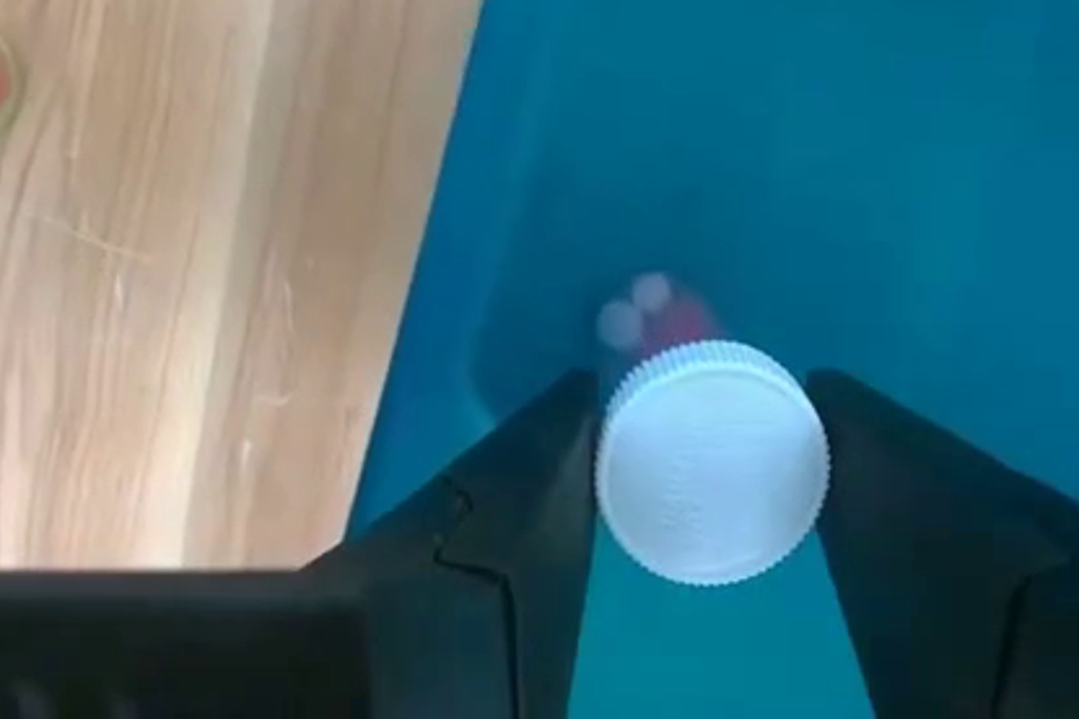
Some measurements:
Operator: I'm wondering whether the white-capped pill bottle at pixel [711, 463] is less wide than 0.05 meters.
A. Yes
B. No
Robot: A.
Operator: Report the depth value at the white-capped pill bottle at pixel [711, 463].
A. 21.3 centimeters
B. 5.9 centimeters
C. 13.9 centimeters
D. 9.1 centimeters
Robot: D.
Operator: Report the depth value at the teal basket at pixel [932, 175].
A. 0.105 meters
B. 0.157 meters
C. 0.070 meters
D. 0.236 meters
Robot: B.
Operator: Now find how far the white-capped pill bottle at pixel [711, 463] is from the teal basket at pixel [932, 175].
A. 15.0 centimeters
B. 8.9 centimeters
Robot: B.
